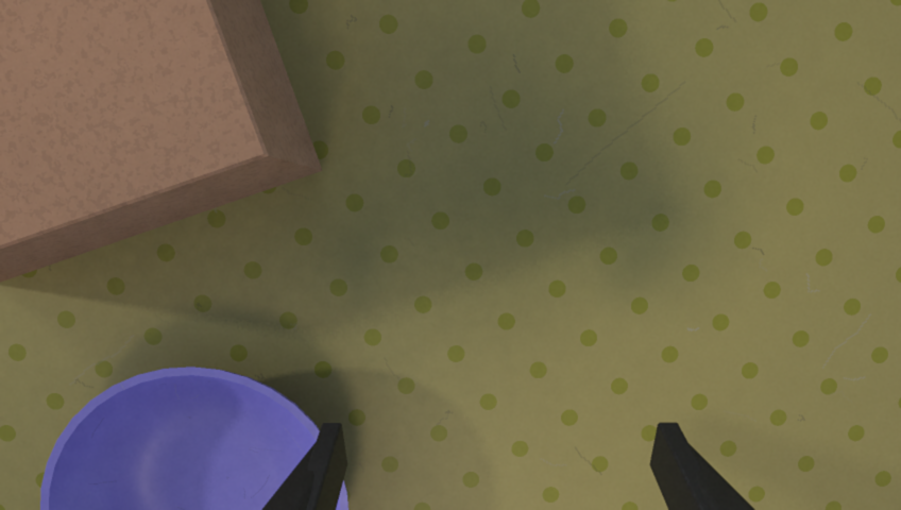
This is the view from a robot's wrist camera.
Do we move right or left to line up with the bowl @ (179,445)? Left
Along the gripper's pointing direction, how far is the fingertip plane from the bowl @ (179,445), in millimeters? 41mm
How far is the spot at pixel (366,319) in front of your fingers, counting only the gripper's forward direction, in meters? 0.064m
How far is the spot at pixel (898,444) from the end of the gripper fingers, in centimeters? 19.4cm
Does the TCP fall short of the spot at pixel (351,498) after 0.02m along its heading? Yep
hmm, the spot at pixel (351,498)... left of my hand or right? Left
